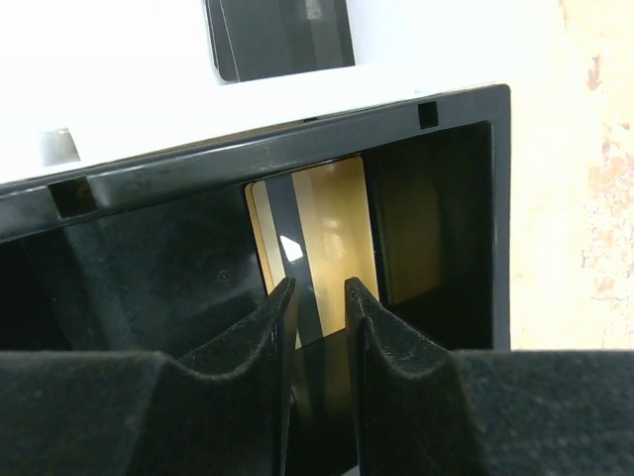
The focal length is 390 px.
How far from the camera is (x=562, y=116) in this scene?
25.4 cm

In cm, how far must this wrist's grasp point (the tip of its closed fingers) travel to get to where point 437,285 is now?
5.3

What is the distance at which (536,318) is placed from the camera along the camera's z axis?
0.29 meters

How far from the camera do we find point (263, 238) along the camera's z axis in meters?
0.17

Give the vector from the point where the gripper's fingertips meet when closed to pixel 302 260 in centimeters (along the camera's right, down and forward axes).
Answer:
(-0.9, -0.8, 3.4)

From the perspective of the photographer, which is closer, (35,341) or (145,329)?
(35,341)

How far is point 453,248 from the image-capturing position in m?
0.15

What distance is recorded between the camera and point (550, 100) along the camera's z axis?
24.6cm

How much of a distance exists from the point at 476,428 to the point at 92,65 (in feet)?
0.52

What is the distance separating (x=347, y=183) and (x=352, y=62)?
5.3 cm

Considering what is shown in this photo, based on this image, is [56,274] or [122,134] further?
[56,274]

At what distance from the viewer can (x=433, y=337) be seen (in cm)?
18.1

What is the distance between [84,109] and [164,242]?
89mm

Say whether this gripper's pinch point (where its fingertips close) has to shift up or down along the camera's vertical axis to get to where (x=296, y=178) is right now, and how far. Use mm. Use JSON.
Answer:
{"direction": "up", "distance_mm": 45}

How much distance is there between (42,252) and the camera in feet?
0.45

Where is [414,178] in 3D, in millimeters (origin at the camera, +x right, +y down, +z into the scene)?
(37, -27, 160)

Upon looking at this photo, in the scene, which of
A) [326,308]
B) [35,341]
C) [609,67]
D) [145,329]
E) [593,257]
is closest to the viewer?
[35,341]

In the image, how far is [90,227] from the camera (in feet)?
0.47

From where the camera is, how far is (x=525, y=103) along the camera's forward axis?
0.774ft

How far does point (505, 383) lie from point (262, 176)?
2.75 inches

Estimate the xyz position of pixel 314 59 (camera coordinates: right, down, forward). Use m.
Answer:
(-0.004, -0.077, 0.162)

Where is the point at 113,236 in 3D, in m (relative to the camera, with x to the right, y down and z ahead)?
(-0.080, -0.003, 0.146)

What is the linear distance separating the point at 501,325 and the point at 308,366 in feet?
0.29

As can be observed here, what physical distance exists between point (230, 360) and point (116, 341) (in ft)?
0.36

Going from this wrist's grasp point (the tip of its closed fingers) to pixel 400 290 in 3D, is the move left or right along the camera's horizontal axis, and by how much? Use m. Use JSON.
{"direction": "right", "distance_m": 0.040}

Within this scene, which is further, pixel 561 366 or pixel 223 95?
pixel 223 95

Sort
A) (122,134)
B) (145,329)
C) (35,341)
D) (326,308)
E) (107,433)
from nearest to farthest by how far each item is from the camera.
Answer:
1. (107,433)
2. (122,134)
3. (35,341)
4. (145,329)
5. (326,308)
